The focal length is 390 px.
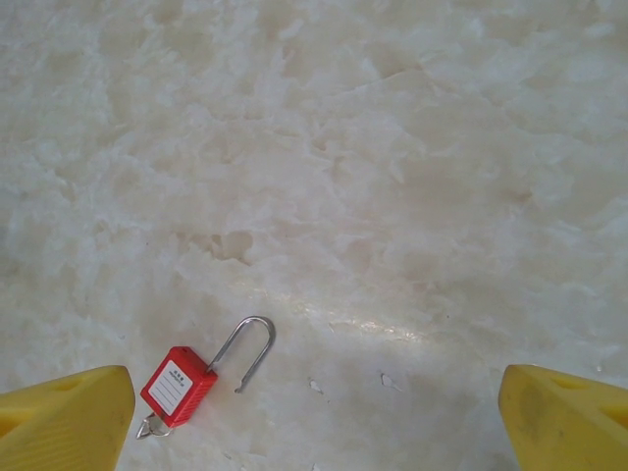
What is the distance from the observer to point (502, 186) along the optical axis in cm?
26.4

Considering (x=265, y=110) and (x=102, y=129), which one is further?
(x=102, y=129)

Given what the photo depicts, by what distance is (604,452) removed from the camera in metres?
0.063

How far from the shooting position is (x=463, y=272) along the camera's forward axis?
0.260m

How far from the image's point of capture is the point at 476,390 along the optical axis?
24.2 cm

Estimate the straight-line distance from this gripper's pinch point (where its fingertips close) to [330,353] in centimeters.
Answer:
18.8

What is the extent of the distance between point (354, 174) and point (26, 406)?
0.258 m

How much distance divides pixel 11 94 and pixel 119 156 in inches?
8.28

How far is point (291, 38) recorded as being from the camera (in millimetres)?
348

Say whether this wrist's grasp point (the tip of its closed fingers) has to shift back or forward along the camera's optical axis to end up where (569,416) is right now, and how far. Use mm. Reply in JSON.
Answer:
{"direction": "back", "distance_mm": 23}

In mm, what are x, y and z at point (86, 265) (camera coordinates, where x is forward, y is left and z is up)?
(365, 217, -25)

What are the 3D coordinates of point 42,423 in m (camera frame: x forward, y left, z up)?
(0.065, 0.046, -0.031)

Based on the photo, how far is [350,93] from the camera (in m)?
0.317

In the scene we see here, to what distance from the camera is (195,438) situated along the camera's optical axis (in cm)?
29.3

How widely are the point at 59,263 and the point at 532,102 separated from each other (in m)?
0.436

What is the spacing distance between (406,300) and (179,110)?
27.7 cm

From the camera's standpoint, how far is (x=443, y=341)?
0.255m

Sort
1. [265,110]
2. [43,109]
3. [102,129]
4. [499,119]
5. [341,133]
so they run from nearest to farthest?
1. [499,119]
2. [341,133]
3. [265,110]
4. [102,129]
5. [43,109]

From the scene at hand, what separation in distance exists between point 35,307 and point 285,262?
26.4 centimetres

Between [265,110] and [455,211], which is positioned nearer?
[455,211]

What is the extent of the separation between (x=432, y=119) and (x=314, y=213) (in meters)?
0.114

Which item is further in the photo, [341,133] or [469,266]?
[341,133]

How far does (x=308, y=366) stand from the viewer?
0.278 meters

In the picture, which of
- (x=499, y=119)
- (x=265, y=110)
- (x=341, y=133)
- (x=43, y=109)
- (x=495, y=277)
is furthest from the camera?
(x=43, y=109)

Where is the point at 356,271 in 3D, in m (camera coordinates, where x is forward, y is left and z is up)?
(0.283, -0.031, -0.023)

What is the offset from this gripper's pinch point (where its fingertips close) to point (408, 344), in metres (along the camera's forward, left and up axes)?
(0.167, -0.063, -0.036)

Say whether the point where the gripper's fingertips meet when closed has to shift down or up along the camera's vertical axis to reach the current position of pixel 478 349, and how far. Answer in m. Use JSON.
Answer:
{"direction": "down", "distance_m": 0.036}
